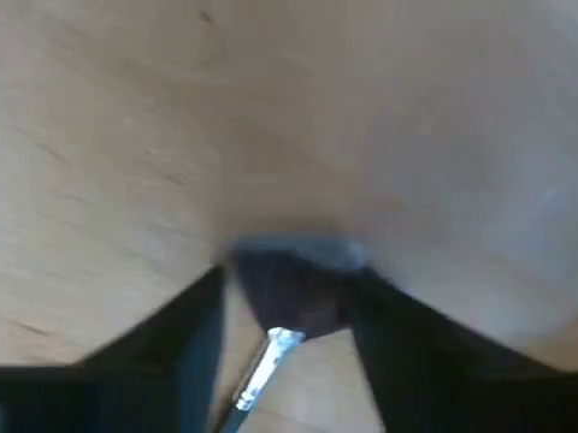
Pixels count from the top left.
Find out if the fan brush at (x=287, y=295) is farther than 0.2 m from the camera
No
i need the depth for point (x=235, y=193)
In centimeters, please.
About 8.2 cm from the camera.
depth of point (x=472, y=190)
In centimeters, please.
Roughly 8.6 cm.
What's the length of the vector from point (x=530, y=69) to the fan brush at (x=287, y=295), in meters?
Around 0.068 m.
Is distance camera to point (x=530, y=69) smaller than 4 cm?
No
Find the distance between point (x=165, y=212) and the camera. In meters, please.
About 0.084 m.
